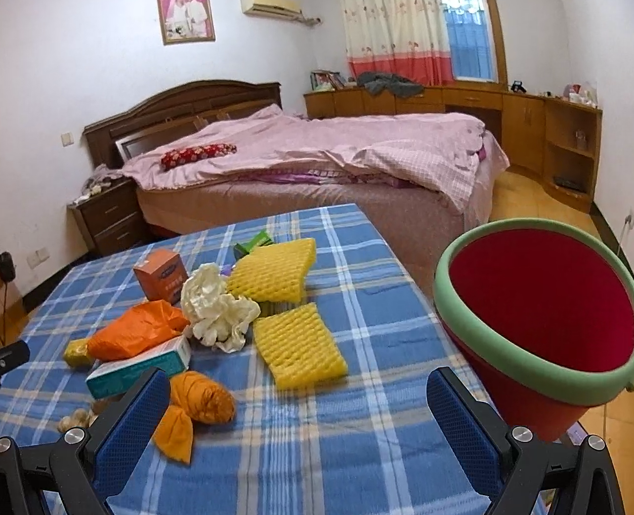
Q: Is the spot at x=190, y=470 farther from the camera than the spot at x=110, y=202?
1. No
2. Yes
A: 1
Q: So how far away from us is the spot at x=296, y=257 in this picture?
1. 286 millimeters
2. 191 millimeters
A: 1
Q: Camera distance of the spot at x=147, y=509?
1. 17 millimeters
2. 32 millimeters
3. 62 millimeters
4. 119 millimeters
A: 4
Q: So which is further, the spot at x=279, y=18 or the spot at x=329, y=436?
1. the spot at x=279, y=18
2. the spot at x=329, y=436
A: 1
Q: In this picture, how far from the camera is the spot at x=238, y=234?
1. 459 millimeters
2. 996 millimeters
3. 212 millimeters
4. 98 millimeters
A: 1
Q: Distance between the spot at x=238, y=234 and the spot at x=190, y=470 please
1. 358 millimeters
2. 160 millimeters
3. 535 millimeters
4. 239 millimeters
A: 1
